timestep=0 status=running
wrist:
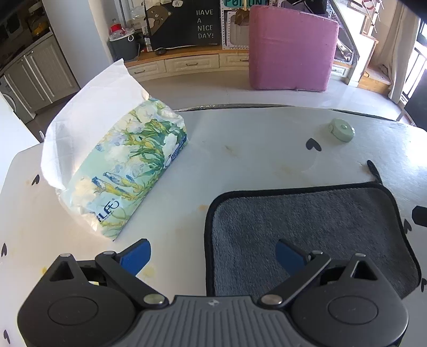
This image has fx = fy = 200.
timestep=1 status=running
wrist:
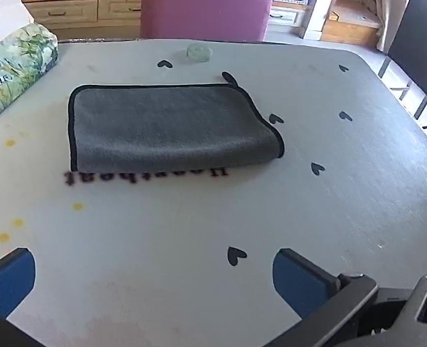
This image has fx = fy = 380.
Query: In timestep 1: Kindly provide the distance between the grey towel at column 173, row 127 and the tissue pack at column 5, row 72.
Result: 0.264 m.
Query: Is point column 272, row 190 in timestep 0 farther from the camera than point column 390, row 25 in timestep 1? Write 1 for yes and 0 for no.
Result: 0
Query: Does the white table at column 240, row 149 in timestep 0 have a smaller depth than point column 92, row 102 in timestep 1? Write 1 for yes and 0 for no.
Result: 1
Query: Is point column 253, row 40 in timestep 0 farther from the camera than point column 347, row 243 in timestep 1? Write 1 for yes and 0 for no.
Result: 1
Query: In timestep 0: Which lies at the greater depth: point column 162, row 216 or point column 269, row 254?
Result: Point column 162, row 216.
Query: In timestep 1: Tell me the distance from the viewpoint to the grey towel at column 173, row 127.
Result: 0.542 m.
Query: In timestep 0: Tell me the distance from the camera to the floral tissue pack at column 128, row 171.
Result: 0.197 m.
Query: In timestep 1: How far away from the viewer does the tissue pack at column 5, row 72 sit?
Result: 0.474 m.
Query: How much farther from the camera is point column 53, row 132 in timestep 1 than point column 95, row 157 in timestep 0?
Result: 0.323 m.
